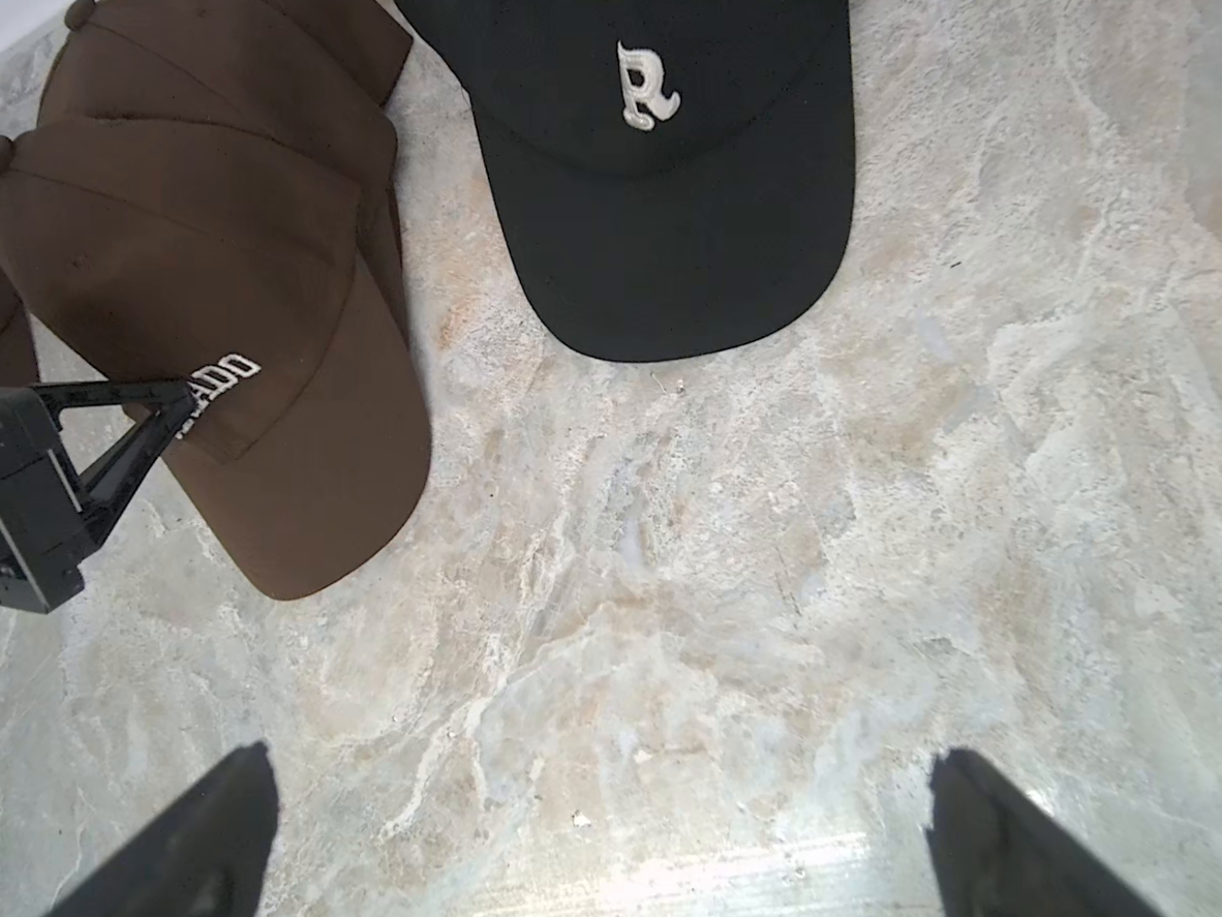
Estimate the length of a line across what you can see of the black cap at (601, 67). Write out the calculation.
Actual size ≈ 18.4 cm
Opposite edges: (451, 67), (849, 67)
Size in the image = 849 - 451 = 398 px
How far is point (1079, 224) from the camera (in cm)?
29.3
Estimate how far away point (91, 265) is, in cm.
28.2
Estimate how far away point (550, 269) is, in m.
0.34
